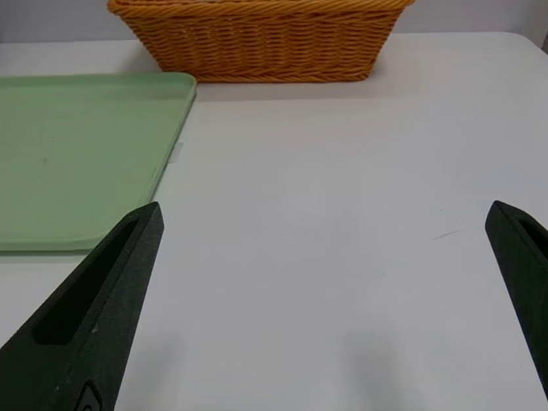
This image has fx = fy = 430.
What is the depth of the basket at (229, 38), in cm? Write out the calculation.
True size ≈ 24.4 cm
Opposite edges: (138, 38), (386, 38)
Size in pixels = 386 − 138 = 248 px
Distance = focal length × true size ÷ size in pixels = 430 × 24.4 ÷ 248 = 42.3 cm
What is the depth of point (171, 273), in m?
0.25
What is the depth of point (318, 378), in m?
0.20
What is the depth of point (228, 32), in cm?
40.6
